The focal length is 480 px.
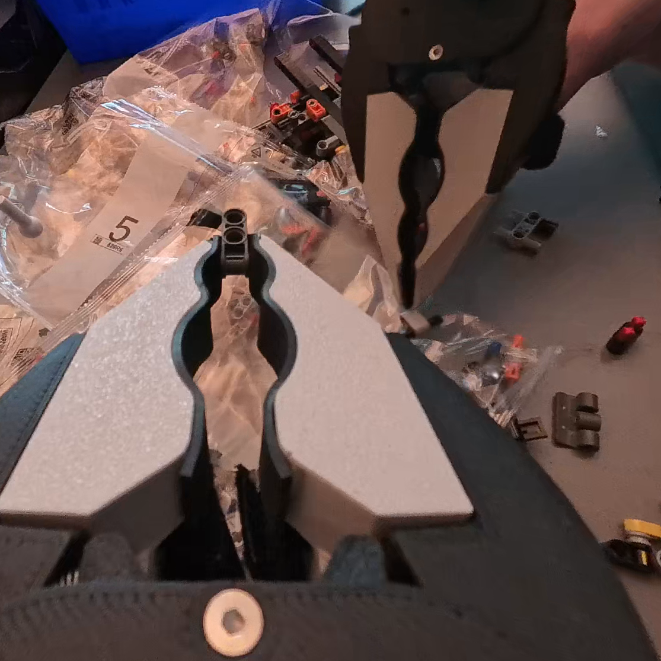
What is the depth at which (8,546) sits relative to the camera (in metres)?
0.055

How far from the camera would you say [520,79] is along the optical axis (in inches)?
7.72

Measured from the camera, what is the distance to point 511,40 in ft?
0.623

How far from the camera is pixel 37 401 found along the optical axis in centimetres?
7.2

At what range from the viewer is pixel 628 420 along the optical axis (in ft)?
0.786

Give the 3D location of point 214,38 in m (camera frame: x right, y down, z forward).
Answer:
(-0.099, -0.244, 0.366)

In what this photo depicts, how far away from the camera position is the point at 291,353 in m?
0.091

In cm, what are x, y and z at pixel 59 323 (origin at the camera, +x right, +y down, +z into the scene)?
(-14.5, -0.4, 22.9)

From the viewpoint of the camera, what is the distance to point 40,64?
44.0 cm

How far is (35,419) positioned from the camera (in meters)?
0.070

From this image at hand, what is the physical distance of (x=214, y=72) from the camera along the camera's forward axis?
14.84 inches

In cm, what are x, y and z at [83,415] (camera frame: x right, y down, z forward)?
(-4.0, 1.4, 7.2)
